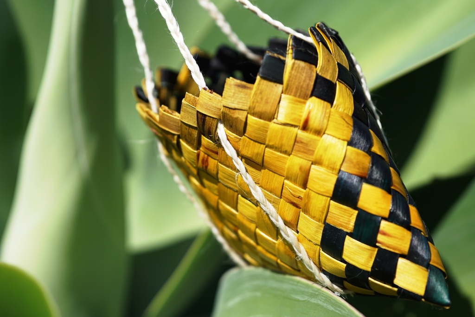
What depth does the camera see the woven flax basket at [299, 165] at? Approximately 19.3 cm.
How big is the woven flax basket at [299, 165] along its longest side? 13.5 cm or so.
